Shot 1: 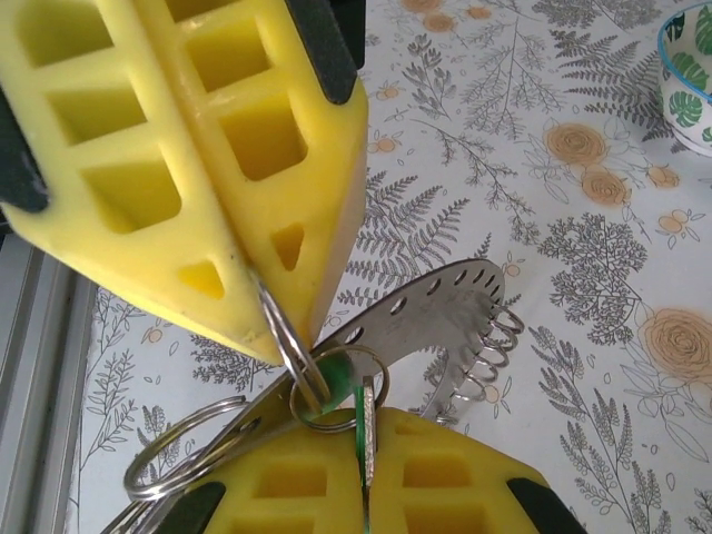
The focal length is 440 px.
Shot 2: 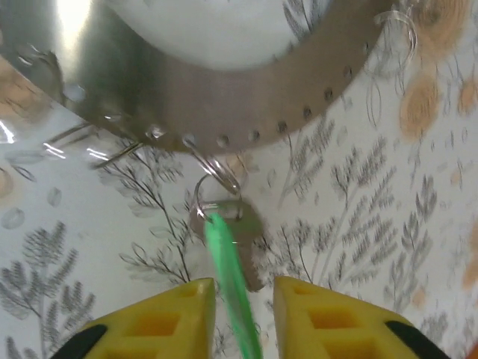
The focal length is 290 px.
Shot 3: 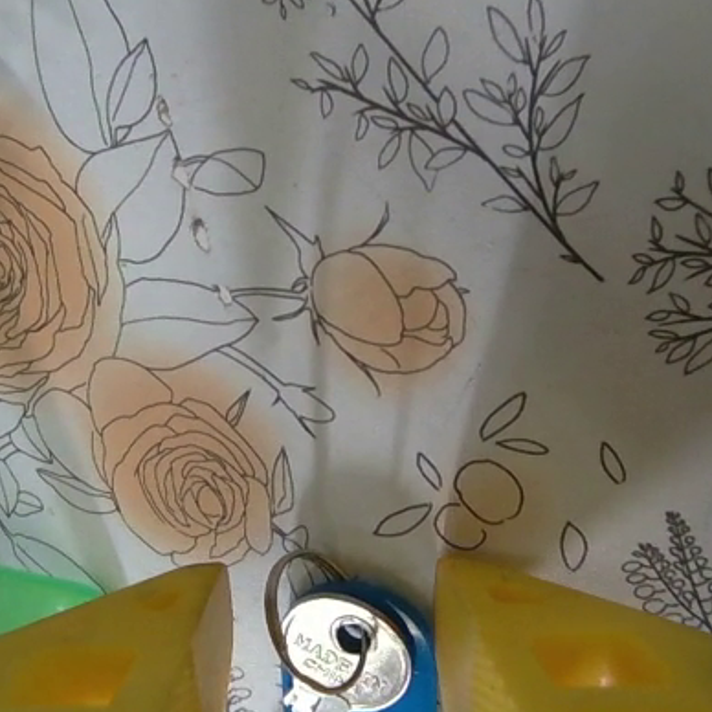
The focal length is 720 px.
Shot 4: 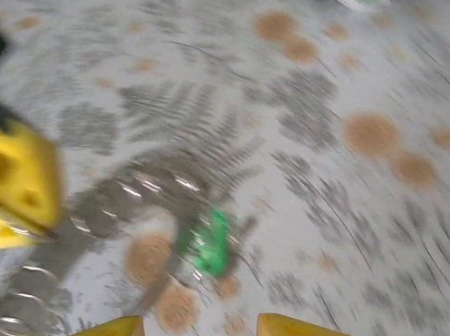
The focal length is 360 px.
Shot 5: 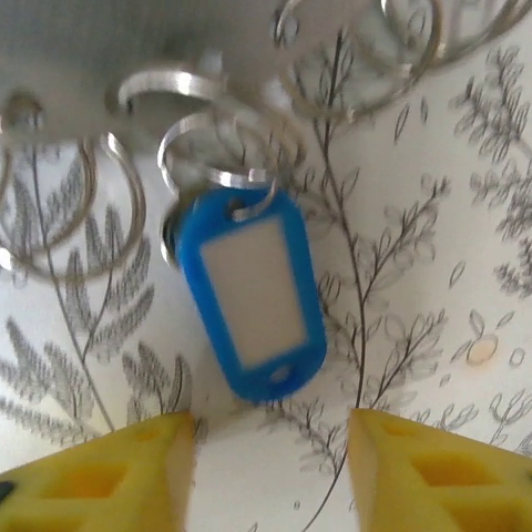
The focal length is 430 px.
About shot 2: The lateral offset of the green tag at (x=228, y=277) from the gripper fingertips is 6 mm left.
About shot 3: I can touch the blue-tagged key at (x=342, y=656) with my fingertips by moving 1 mm right, 11 mm down and 0 mm back.
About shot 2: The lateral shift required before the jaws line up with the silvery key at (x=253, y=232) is 4 mm right.
